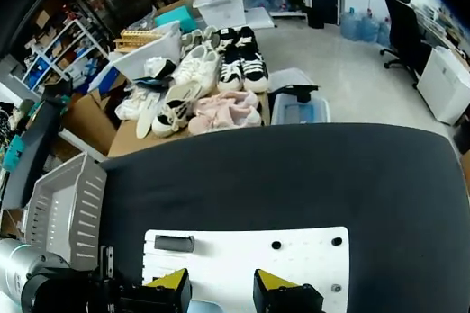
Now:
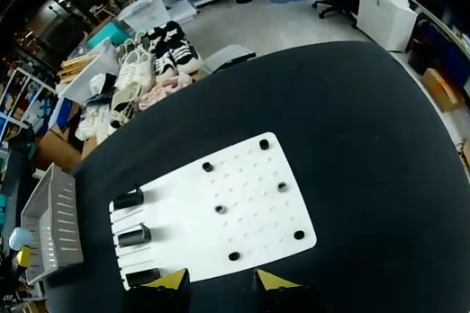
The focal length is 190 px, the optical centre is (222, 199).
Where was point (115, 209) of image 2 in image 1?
[156, 247]
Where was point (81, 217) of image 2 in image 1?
[106, 224]
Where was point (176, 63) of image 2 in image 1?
[245, 76]
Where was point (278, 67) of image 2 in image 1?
[367, 147]
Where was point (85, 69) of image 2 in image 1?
[144, 46]
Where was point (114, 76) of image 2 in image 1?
[174, 66]
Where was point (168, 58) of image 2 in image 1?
[237, 68]
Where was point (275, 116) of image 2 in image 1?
[352, 208]
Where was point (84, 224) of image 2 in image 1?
[109, 236]
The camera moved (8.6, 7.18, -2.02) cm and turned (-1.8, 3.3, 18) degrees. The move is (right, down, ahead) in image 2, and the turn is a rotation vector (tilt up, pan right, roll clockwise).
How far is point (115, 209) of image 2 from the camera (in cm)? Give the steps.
Same point in image 1: (156, 247)
Lens distortion: too large to triangulate
Depth ≈ 26.7 cm
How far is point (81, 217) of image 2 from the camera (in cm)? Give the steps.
Same point in image 1: (106, 224)
Lens distortion: too large to triangulate
Depth ≈ 34.1 cm
